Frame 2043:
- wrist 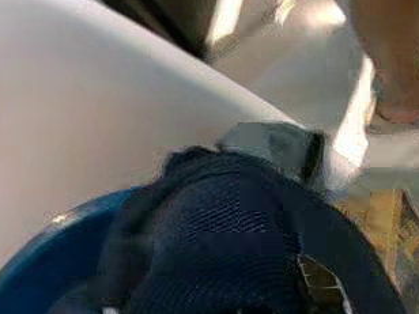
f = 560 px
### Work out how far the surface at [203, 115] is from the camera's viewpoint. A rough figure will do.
17 inches

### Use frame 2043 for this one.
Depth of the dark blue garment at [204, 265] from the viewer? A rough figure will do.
4 inches

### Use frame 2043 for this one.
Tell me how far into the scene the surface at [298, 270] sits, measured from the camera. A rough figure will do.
4 inches

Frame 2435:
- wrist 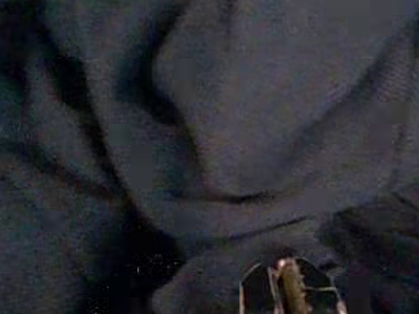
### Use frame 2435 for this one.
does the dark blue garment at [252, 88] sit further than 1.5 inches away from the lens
yes

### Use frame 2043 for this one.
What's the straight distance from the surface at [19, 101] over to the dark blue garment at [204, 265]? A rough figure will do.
14 inches

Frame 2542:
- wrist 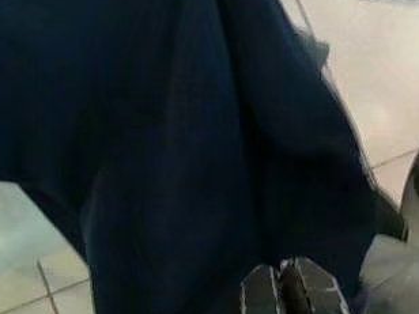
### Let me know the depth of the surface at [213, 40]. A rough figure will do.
6 inches

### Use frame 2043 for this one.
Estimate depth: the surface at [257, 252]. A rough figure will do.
4 inches

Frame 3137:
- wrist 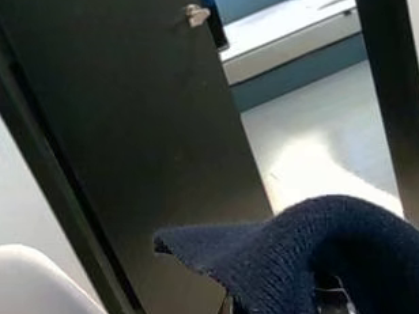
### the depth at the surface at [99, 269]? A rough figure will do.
45 inches

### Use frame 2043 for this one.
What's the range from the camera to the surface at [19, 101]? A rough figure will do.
16 inches

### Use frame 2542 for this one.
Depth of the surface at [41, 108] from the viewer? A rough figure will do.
6 inches

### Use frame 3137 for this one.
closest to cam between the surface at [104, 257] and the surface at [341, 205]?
the surface at [341, 205]

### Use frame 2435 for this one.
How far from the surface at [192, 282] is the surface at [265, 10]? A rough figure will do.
2 inches

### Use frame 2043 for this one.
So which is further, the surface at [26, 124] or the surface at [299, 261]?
the surface at [26, 124]

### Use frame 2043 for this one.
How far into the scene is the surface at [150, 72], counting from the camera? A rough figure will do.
16 inches

